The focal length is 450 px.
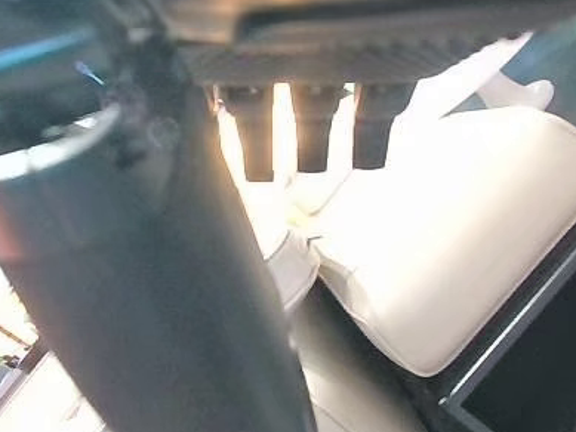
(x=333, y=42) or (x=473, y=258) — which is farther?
(x=473, y=258)

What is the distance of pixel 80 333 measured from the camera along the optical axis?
61 mm

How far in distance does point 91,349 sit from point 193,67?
4.2cm

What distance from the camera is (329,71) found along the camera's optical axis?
71 mm

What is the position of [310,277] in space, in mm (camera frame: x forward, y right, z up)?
(506, 24, -69)

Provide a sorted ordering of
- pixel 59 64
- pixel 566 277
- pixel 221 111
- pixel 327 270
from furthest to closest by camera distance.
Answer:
pixel 327 270, pixel 566 277, pixel 221 111, pixel 59 64

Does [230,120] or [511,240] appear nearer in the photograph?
[230,120]

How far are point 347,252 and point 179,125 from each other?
543mm

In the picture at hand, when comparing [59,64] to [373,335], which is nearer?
[59,64]

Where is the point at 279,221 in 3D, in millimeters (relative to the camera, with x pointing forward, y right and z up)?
(520, -11, -6)

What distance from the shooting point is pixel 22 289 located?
5.9cm

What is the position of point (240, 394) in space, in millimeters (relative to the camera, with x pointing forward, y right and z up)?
(71, -8, -28)

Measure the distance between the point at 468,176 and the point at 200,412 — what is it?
509mm

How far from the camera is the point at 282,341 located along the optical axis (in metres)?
0.076

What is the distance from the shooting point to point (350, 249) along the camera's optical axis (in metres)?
0.590

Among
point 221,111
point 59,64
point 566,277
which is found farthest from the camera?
point 566,277

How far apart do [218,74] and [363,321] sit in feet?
1.526

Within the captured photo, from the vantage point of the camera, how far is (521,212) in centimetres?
49.5

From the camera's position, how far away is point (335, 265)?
0.569m

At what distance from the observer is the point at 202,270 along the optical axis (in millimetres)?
61

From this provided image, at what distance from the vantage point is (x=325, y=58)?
0.216ft

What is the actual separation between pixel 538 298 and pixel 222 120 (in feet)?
1.536
